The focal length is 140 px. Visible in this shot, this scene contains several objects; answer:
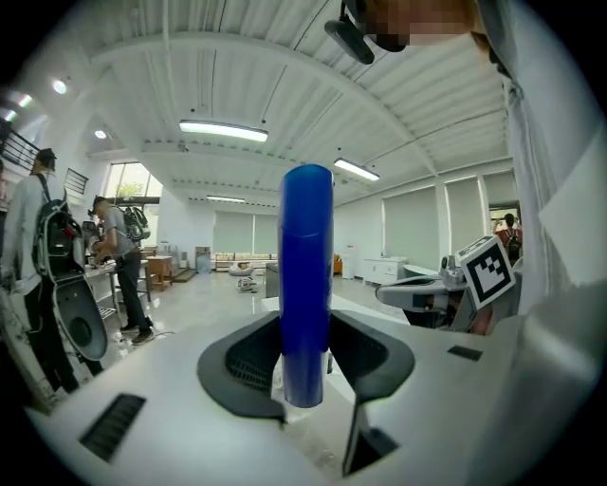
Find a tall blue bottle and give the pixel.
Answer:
(307, 285)

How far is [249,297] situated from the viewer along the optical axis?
277.1cm

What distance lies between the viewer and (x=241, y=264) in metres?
4.917

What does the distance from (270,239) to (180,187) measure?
3480 millimetres

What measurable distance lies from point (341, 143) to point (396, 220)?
249.8 centimetres

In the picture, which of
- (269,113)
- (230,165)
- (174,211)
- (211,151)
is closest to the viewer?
(269,113)

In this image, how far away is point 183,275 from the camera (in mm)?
3465

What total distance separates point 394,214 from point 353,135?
2.475 meters

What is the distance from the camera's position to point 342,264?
4.690 meters

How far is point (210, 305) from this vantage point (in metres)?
2.194

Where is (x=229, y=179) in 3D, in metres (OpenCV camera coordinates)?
(-1.991, -1.726, 3.458)

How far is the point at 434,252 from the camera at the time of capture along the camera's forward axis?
2.594m

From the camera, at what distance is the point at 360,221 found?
14.382ft

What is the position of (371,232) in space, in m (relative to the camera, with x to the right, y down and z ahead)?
(2.070, -0.338, 4.054)

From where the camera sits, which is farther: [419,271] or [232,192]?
[232,192]

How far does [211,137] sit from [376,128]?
263.4 centimetres

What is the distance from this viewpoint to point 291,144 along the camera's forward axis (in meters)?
2.238

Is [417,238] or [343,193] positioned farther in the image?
[343,193]
